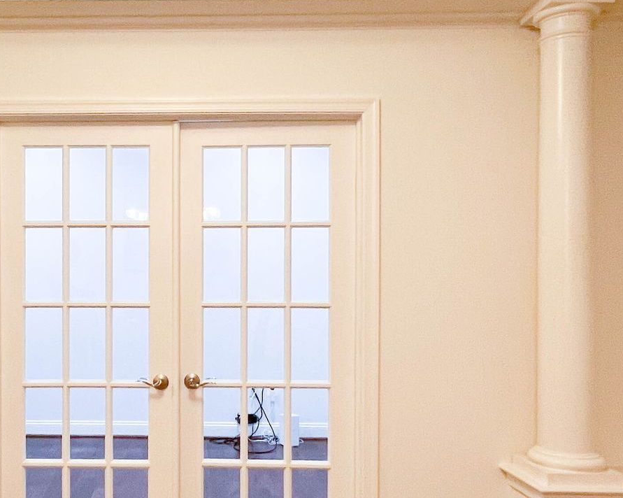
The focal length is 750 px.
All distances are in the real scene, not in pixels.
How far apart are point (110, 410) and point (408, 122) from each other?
173cm

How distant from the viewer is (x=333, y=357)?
3.27 meters

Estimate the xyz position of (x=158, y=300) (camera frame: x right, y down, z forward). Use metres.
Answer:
(-0.65, 0.22, 3.13)

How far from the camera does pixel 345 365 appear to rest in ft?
10.8

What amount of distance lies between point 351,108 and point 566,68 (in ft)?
2.67

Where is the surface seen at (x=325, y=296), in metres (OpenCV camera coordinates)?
(0.04, 0.20, 3.27)

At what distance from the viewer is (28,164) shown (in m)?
3.06

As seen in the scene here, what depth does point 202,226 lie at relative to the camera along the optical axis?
3.18 m

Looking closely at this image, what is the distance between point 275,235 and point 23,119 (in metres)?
1.18

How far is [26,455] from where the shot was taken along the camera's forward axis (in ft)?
10.2

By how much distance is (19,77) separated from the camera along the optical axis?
9.74ft

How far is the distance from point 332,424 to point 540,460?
2.59 feet

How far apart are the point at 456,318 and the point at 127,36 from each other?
179cm

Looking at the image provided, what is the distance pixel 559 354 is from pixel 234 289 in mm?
1275

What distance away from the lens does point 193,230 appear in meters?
3.17

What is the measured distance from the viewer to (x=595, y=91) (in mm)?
3304

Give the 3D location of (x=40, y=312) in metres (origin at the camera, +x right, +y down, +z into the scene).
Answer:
(-1.16, 0.28, 3.09)

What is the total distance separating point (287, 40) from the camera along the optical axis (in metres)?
3.13
